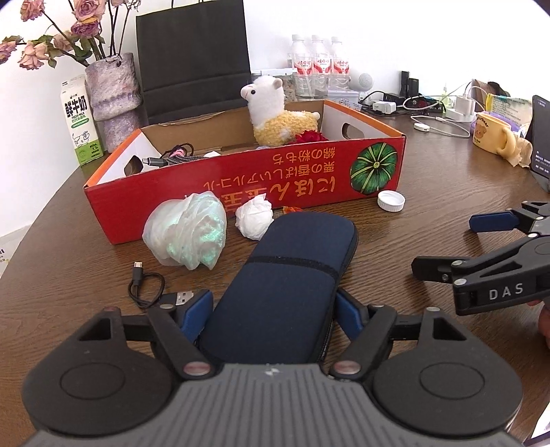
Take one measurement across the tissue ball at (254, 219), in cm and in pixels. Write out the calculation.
True size ~ 3.4 cm
Opposite edges: (239, 230), (271, 208)
Apparent size = sqrt((271 - 239)**2 + (230 - 208)**2) = 39 px
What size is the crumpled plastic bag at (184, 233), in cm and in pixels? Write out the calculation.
True size ~ 5.0 cm
Opposite edges: (183, 198), (185, 267)
Apparent size = sqrt((185 - 183)**2 + (267 - 198)**2) = 69 px
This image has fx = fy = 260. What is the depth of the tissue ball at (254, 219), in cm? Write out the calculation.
Distance = focal length * true size / apparent size = 260 * 3.4 / 39 = 22.7 cm
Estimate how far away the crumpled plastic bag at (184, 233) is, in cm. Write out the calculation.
Distance = focal length * true size / apparent size = 260 * 5.0 / 69 = 18.8 cm
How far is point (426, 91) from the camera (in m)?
0.77
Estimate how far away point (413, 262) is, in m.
0.17
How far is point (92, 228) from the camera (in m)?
0.27
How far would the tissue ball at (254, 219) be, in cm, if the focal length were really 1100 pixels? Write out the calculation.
Distance = focal length * true size / apparent size = 1100 * 3.4 / 39 = 95.9 cm
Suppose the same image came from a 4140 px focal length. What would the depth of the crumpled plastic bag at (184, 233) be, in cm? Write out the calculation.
Distance = focal length * true size / apparent size = 4140 * 5.0 / 69 = 300.0 cm
